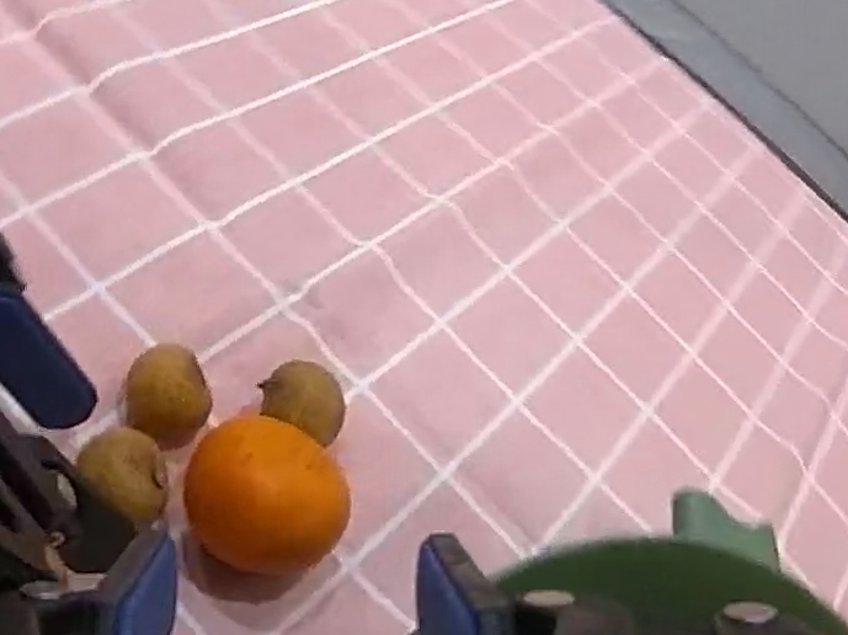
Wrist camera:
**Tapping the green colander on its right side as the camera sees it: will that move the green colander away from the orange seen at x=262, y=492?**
no

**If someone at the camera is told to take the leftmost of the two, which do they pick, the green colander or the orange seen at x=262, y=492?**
the orange

